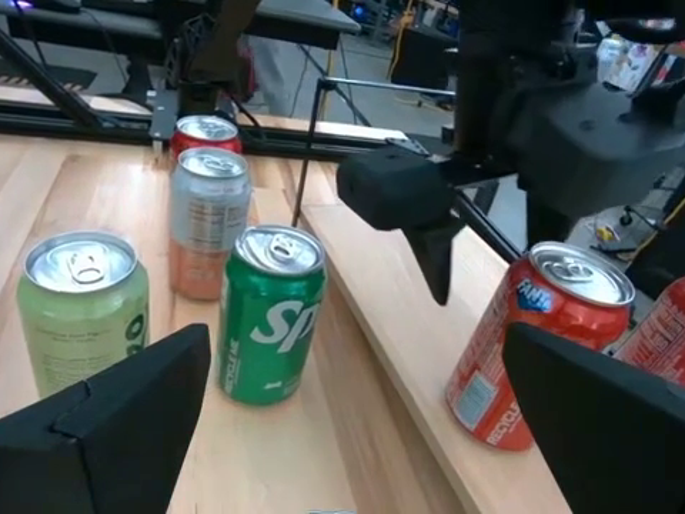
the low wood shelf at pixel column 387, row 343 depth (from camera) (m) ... 0.35
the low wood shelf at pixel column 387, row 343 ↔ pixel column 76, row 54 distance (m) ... 1.16
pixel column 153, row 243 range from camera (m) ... 0.46
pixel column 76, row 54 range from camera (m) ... 1.10
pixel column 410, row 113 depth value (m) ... 3.85
